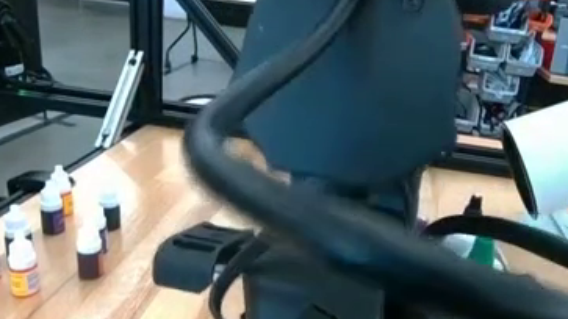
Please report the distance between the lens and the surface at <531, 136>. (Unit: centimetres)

Somewhere near 47.4 cm.

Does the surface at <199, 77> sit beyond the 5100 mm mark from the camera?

No

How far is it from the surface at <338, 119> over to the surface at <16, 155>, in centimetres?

I'd say 274.1 cm.

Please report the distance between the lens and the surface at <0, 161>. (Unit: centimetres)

246.4 cm.

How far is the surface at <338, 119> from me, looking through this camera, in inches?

About 5.5 in from the camera.

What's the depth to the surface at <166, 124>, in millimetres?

769 mm from the camera.

